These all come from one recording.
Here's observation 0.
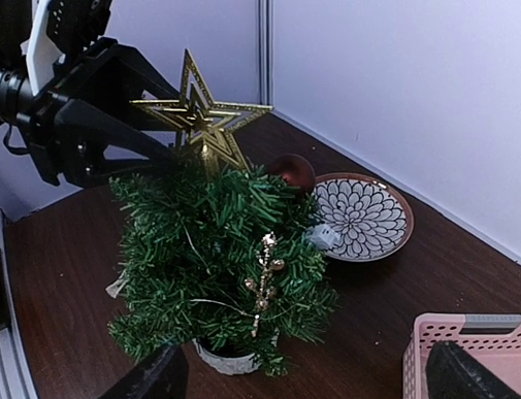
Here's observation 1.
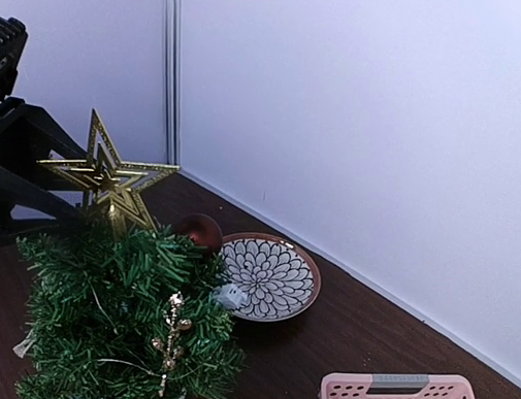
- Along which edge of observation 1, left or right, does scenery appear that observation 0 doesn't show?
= right
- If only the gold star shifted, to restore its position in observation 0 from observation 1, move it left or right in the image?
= right
